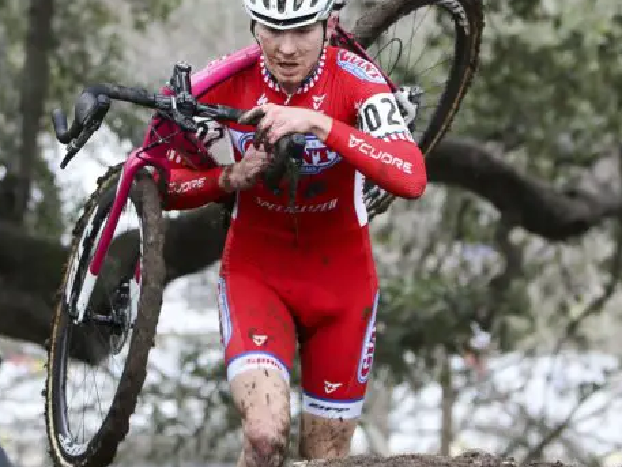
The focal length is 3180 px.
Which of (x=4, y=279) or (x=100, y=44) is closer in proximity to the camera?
(x=4, y=279)

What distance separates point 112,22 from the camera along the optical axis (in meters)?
36.0

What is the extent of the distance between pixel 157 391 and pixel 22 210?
14.5 feet

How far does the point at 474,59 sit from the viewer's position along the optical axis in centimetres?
1510

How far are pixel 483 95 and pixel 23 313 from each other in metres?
7.47

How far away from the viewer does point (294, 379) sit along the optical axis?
93.4ft

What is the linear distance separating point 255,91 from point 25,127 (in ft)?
54.9

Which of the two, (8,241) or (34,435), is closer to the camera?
(8,241)

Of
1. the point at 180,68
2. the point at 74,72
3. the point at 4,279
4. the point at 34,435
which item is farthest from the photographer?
the point at 34,435

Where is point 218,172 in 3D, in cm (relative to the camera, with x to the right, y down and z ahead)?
(-35, -23, 1196)

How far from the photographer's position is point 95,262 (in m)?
12.4

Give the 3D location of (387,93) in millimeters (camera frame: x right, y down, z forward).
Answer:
(286, -526, 11931)

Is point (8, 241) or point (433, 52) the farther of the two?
point (8, 241)

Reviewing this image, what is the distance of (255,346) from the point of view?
11.9 meters

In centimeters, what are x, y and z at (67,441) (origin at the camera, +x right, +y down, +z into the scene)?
(-96, 82, 1253)

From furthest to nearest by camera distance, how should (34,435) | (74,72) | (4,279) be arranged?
(34,435) > (74,72) > (4,279)

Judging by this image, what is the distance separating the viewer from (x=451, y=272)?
4149 centimetres

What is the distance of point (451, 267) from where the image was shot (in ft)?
144

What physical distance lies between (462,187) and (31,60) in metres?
4.03

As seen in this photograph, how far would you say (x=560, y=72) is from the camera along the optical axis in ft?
105

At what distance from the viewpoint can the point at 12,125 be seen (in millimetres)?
33532

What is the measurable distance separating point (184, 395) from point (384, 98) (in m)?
20.0

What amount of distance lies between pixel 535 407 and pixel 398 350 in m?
29.5
